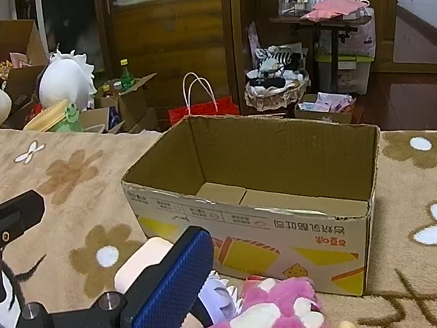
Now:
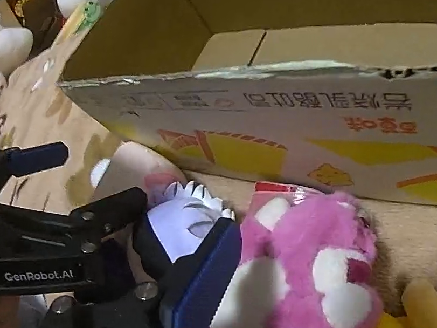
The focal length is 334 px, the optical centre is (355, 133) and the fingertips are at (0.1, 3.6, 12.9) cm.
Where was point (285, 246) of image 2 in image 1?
[278, 297]
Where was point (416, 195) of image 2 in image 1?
[341, 287]
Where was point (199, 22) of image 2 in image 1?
[200, 173]
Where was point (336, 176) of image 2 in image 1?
[300, 272]
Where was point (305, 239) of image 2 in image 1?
[289, 294]
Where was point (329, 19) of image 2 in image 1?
[291, 189]
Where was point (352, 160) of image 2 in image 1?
[310, 261]
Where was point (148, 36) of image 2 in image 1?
[173, 173]
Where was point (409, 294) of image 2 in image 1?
[340, 326]
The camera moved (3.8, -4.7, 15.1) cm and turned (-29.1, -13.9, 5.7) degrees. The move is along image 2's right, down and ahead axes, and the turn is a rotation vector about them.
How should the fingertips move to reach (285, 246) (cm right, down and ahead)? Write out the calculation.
Match in image 1: (278, 297)
Lens distortion: too large to triangulate
Depth ≈ 12.9 cm
Right of the camera ≈ -2.8 cm
Down from the camera ≈ 4.6 cm
Offset = (right, down, depth) − fingertips = (-2.8, 4.6, 12.9) − (0.1, 3.6, 12.9) = (-2.9, 1.0, 0.0) cm
Between the fingers? maybe
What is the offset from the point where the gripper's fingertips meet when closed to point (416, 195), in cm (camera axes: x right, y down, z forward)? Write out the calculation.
Match in image 1: (341, 287)
Lens distortion: too large to triangulate
Depth ≈ 15.9 cm
Right of the camera = (x − centre x) × depth ÷ focal length = (416 − 355) × 15.9 ÷ 334 = 2.9 cm
Down from the camera = (y − centre y) × depth ÷ focal length = (195 − 133) × 15.9 ÷ 334 = 3.0 cm
Offset = (right, down, depth) − fingertips = (2.9, 3.0, 15.9) − (0.1, 3.6, 12.9) = (2.8, -0.6, 3.0) cm
Between the fingers? no
